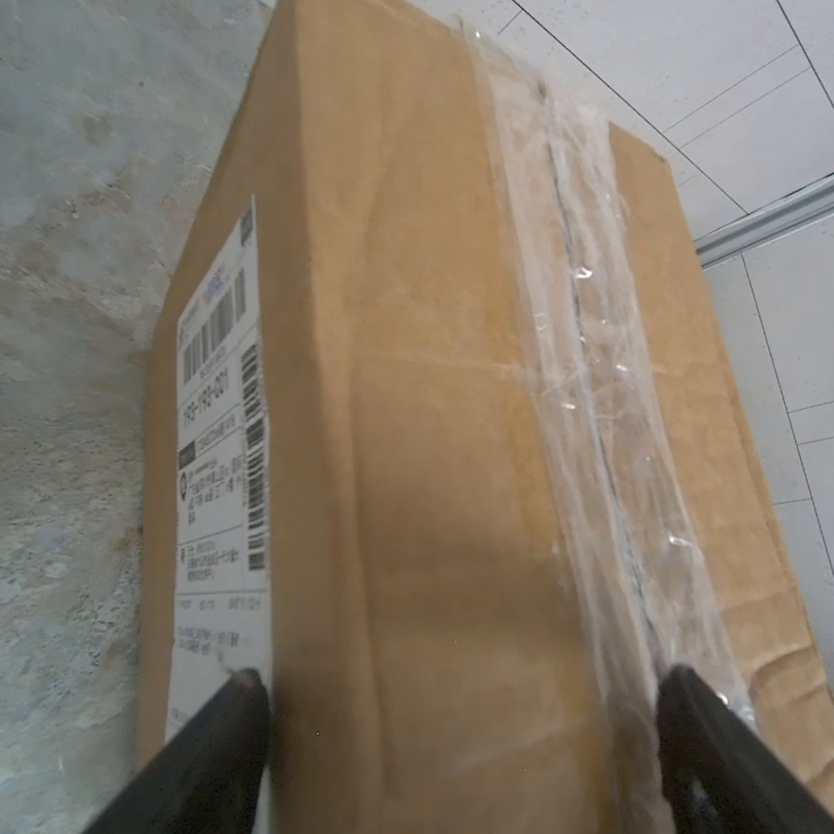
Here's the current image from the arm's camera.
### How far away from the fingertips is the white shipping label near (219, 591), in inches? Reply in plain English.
Distance from the claw tips to the white shipping label near (219, 591) is estimated at 2.1 inches.

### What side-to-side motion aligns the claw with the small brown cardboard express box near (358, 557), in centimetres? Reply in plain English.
The lateral shift required before the jaws line up with the small brown cardboard express box near (358, 557) is 1.4 centimetres to the left.

